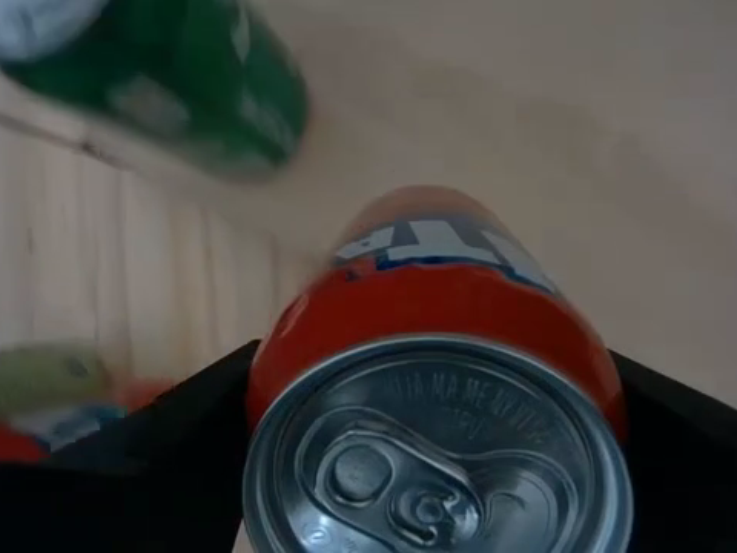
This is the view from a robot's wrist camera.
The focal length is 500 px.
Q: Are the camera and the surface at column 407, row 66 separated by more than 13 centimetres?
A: yes
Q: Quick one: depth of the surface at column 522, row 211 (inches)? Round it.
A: 8 inches.
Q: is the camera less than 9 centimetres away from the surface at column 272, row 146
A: no
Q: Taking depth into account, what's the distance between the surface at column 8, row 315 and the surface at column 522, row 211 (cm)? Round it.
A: approx 31 centimetres
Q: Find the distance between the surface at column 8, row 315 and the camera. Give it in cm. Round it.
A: Depth: 31 centimetres.
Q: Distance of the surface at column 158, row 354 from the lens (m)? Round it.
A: The depth is 0.29 metres.
